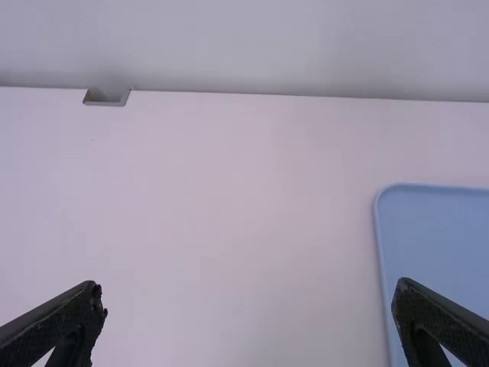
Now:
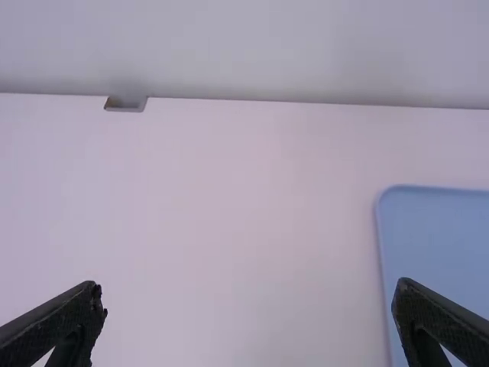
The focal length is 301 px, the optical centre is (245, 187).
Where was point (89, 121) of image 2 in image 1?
[67, 116]
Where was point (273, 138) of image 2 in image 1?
[265, 134]
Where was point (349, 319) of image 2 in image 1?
[348, 329]
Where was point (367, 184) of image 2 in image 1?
[366, 182]
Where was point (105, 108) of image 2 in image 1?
[84, 102]
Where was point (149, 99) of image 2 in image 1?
[132, 92]
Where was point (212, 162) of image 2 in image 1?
[200, 160]
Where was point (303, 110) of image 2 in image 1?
[297, 103]
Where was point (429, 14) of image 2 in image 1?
out of view
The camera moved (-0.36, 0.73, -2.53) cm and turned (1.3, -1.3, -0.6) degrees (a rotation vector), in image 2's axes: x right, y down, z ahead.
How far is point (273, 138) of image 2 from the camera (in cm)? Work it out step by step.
Match in image 1: (265, 134)
Lens distortion: small
Corrected for the turn = (265, 134) rotated by (-1.3, 1.3, 0.6) degrees = (272, 141)
Disparity in y = 141 − 138 = 3 px, too small to triangulate
Estimated depth ≈ 41.4 cm
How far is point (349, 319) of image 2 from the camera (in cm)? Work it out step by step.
Match in image 1: (348, 329)
Lens distortion: small
Corrected for the turn = (348, 329) rotated by (-1.3, 1.3, 0.6) degrees = (355, 340)
Disparity in y = 340 − 319 = 21 px
Pixels from centre = 340 − 187 = 153 px
Depth = (focal length × move down − pixels from centre × move ahead) ÷ disparity = (301 × 0.73 − 153 × (-2.53)) ÷ 21 = (219.73 − (-387.09)) ÷ 21 = 606.82 ÷ 21 = 28.9 cm
